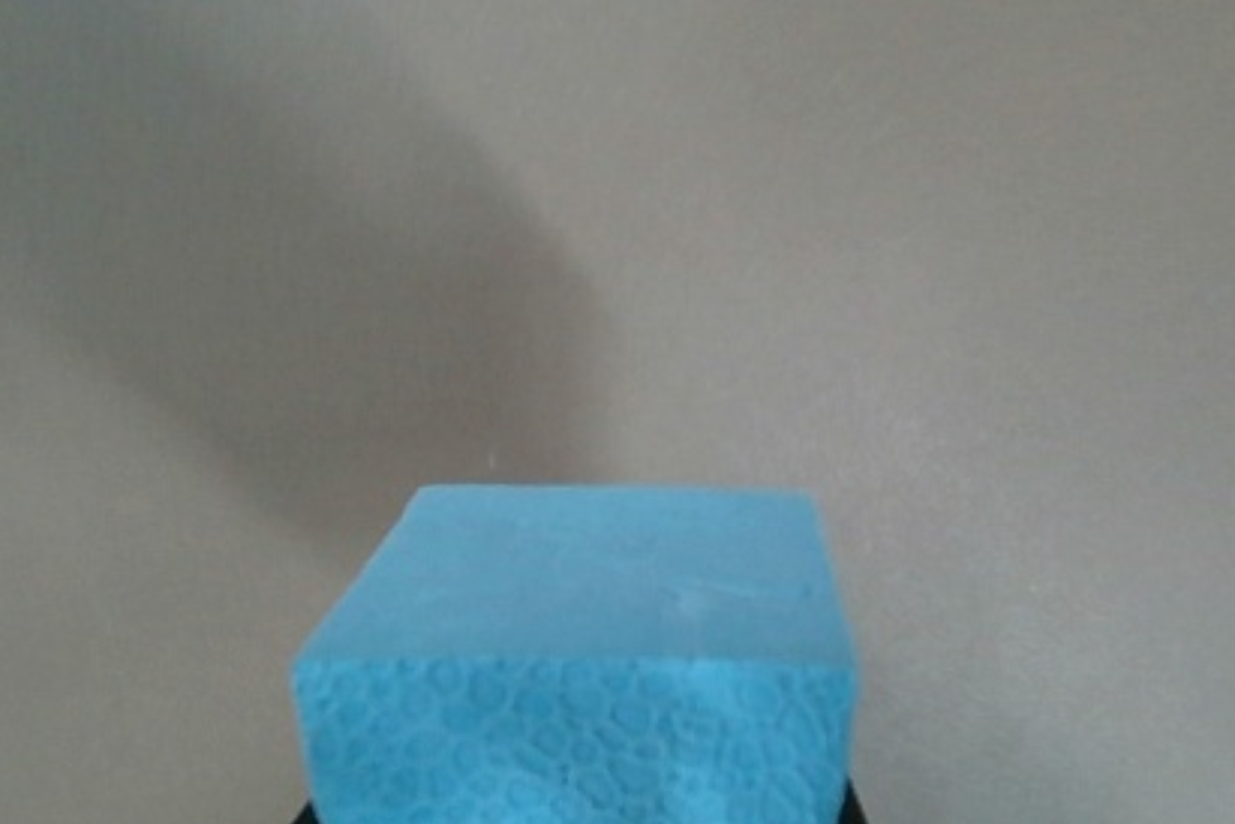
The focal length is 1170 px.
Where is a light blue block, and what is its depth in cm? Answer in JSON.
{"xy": [575, 696], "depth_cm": 11.6}
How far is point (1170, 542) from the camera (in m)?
0.28
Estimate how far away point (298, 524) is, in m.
0.26
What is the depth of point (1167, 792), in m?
0.29
